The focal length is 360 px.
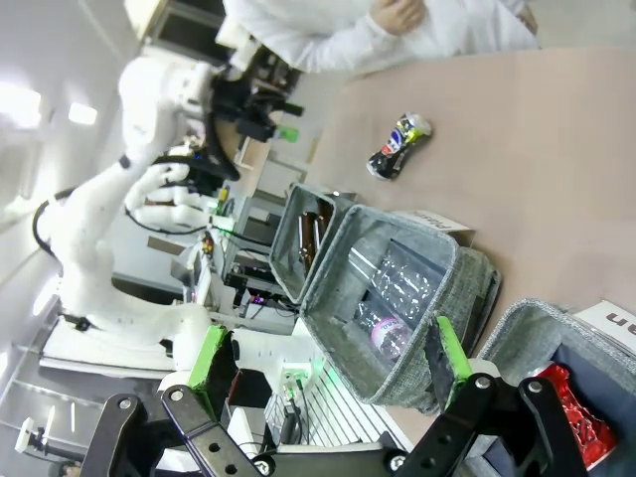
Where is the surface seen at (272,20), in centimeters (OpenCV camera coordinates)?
(-10.1, -49.1, 68.1)

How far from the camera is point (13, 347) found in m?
2.586

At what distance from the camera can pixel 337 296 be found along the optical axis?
2.121 ft

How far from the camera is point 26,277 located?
277.6 cm

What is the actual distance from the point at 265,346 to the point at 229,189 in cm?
167.0

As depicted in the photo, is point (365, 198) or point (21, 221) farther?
point (21, 221)

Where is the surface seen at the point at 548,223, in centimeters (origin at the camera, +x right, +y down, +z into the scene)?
(26.6, -2.6, 36.2)

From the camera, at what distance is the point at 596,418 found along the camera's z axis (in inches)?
9.44

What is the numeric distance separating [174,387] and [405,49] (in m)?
0.748

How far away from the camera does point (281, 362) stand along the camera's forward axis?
96.8cm

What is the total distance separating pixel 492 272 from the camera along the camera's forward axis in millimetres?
404

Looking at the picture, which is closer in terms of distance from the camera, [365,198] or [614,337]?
[614,337]

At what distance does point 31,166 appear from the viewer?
8.124ft

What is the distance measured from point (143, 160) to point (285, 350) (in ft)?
2.080

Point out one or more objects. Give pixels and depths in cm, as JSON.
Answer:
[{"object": "black can", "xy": [399, 145], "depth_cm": 60.9}]

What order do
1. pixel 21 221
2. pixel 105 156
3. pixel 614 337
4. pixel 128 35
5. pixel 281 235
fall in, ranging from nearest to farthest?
pixel 614 337
pixel 281 235
pixel 21 221
pixel 128 35
pixel 105 156

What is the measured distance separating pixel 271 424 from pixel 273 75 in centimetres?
415.4

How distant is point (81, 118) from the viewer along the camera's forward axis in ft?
10.312
